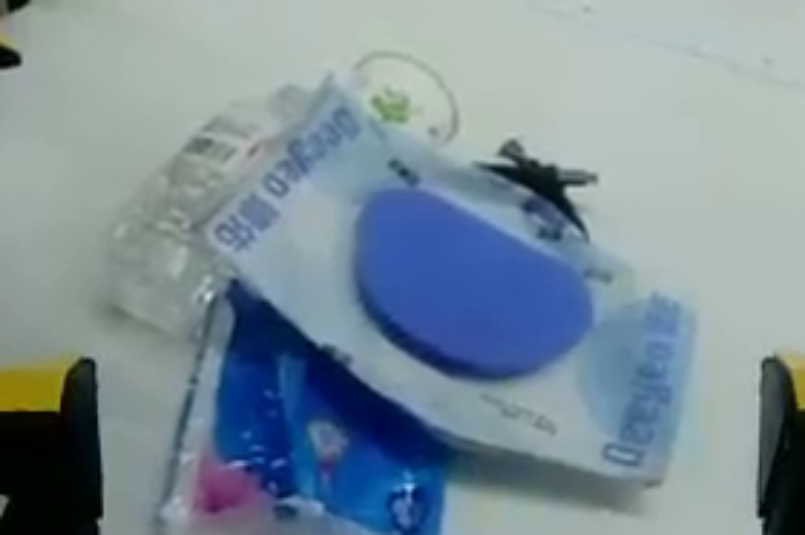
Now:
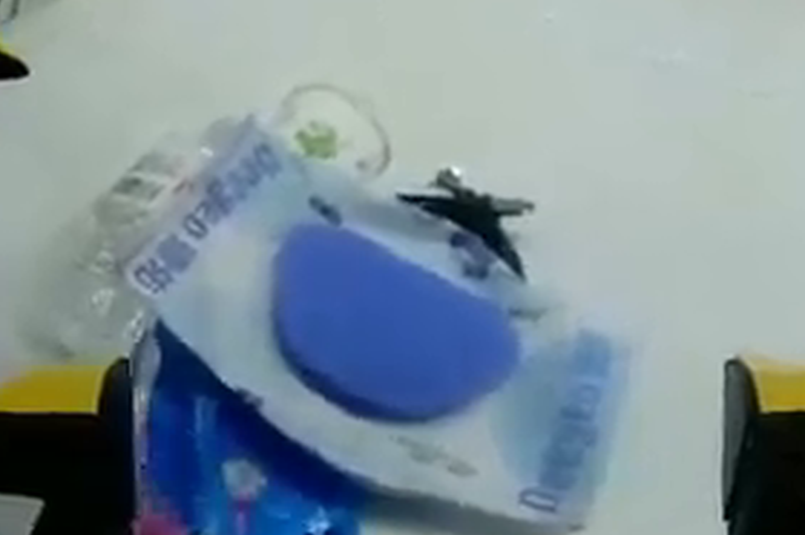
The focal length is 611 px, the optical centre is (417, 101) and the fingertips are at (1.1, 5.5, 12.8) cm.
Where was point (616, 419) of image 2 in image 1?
[686, 380]
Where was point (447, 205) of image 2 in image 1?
[515, 173]
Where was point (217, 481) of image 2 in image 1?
[305, 440]
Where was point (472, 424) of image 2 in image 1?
[553, 382]
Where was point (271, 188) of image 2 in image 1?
[351, 150]
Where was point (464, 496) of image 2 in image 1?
[548, 451]
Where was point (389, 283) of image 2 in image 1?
[469, 243]
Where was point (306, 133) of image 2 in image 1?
[381, 99]
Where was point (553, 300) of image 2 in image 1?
[621, 264]
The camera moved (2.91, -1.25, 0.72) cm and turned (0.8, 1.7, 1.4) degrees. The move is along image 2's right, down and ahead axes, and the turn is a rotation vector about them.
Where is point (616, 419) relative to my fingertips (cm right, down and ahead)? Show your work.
Same point in image 1: (686, 380)
Lens distortion: too large to triangulate
Depth ≈ 23.5 cm
Right of the camera ≈ 8.9 cm
Down from the camera ≈ 14.2 cm
From the fingertips = (right, down, depth) - fingertips = (8.9, 14.2, 23.5) - (1.1, 5.5, 12.8) = (7.8, 8.7, 10.7) cm
Would the fingertips close on that exact spot? no
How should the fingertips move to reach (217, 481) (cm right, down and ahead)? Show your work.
Same point in image 1: (305, 440)
Lens distortion: too large to triangulate
Depth ≈ 17.3 cm
Right of the camera ≈ -6.9 cm
Down from the camera ≈ 13.2 cm
From the fingertips = (right, down, depth) - fingertips = (-6.9, 13.2, 17.3) - (1.1, 5.5, 12.8) = (-8.0, 7.7, 4.5) cm
Would the fingertips close on that exact spot? no
